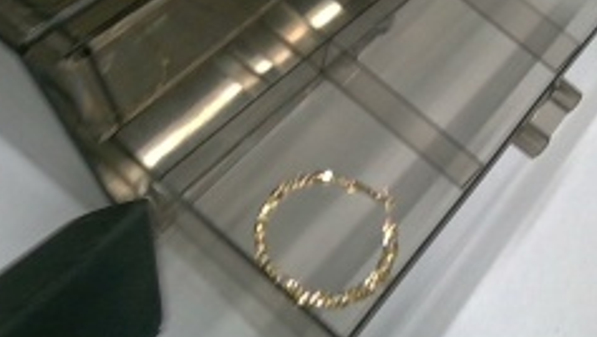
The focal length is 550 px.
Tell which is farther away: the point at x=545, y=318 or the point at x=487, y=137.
the point at x=487, y=137
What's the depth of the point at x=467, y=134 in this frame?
0.234 meters
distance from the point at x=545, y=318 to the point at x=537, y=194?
0.053 meters
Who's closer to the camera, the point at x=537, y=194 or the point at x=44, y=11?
the point at x=44, y=11
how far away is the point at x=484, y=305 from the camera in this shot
0.196 meters
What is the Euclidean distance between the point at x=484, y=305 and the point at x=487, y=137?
0.077 meters
